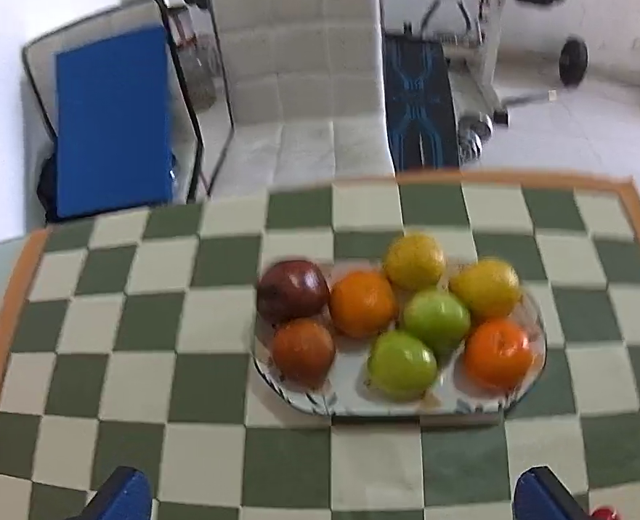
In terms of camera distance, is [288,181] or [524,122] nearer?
[288,181]

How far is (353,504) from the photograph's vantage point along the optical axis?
0.33m

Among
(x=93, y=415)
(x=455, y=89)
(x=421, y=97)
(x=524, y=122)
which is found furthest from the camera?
(x=455, y=89)

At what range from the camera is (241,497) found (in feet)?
1.12

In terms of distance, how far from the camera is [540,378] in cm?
38.4

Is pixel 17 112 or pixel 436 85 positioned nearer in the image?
pixel 17 112

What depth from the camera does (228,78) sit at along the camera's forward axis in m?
1.05

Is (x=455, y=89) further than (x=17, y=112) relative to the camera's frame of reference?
Yes

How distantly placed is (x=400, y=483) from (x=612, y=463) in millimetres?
212

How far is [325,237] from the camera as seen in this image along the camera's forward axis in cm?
50.5

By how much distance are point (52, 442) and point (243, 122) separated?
0.95m

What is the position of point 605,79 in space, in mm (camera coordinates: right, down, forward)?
(1650, -1158, 2104)

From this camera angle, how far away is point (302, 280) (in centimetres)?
38.3

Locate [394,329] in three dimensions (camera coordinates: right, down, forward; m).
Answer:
(0.069, 0.063, 0.404)

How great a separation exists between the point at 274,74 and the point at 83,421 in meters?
0.93

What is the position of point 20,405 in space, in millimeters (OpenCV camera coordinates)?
(-348, 150, 409)

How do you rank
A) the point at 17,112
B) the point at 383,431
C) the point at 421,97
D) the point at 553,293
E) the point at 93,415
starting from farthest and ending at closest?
the point at 421,97 > the point at 17,112 > the point at 553,293 > the point at 93,415 > the point at 383,431

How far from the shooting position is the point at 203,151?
117.2cm

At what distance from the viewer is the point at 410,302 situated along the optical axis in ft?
1.27

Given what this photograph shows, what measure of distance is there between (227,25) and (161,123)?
287 mm

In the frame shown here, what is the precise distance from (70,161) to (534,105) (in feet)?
6.33

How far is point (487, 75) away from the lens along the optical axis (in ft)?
6.20

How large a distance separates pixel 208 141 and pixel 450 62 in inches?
57.73
